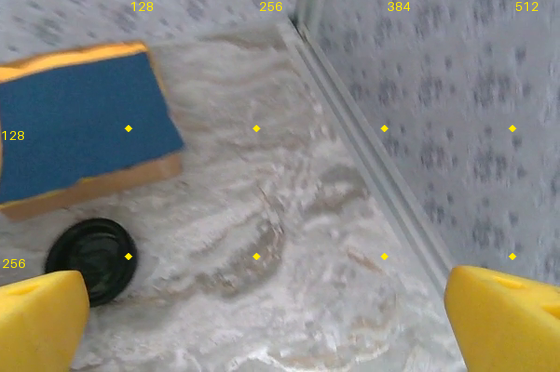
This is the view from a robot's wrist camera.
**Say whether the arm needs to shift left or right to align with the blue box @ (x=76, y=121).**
left

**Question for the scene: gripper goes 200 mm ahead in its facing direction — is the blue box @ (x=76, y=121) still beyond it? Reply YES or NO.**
YES

